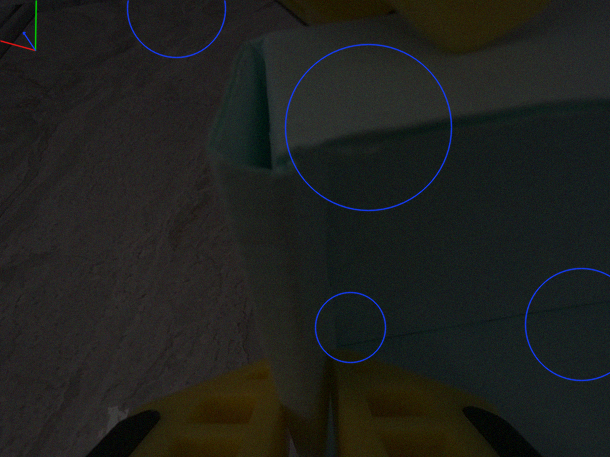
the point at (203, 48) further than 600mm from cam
nope

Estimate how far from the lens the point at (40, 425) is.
121mm

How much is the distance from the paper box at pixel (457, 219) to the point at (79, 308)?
148mm

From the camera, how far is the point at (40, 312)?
151mm

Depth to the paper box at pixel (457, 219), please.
76mm

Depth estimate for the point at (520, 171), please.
66mm

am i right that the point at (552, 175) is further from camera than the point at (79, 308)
nope

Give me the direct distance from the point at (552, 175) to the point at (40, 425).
161mm

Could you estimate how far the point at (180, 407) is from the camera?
65mm

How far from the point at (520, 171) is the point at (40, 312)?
176mm

